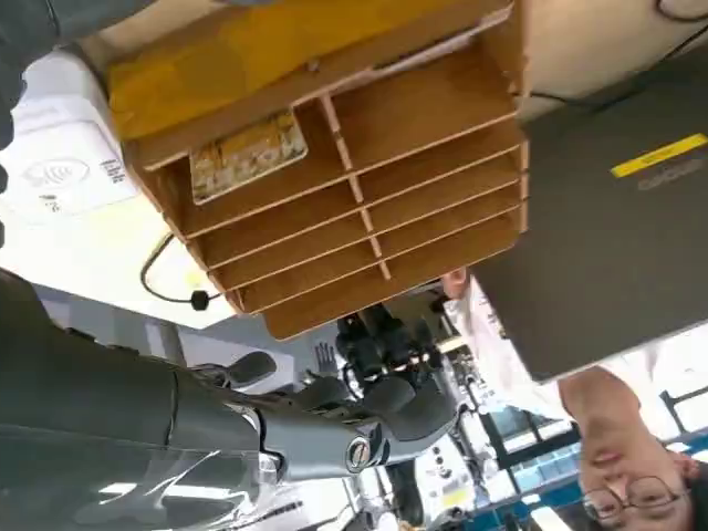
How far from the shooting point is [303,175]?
273mm

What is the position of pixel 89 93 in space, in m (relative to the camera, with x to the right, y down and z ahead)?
(-0.132, -0.086, 0.230)

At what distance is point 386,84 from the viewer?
28.7 centimetres

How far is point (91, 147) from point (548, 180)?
14.12 inches

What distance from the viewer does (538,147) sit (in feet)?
1.488

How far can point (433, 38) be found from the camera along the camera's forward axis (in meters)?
0.228

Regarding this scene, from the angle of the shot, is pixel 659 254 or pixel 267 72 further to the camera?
pixel 659 254

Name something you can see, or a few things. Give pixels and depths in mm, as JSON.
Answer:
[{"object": "card", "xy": [247, 154], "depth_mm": 219}, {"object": "sensor", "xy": [65, 166], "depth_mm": 263}, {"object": "organiser", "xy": [379, 199], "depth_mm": 290}]

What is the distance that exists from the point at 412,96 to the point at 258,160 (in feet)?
0.381

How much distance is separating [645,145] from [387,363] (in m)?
1.976

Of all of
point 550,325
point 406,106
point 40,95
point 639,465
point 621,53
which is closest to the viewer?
point 40,95

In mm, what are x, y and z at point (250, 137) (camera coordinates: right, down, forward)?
(-50, -61, 227)

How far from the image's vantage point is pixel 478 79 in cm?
28.3

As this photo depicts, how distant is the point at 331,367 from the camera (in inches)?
87.54

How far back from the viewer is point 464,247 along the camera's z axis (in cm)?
35.1

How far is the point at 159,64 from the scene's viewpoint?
244 millimetres

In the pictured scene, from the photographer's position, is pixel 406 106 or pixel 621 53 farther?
pixel 621 53

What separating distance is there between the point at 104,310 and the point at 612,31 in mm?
1482
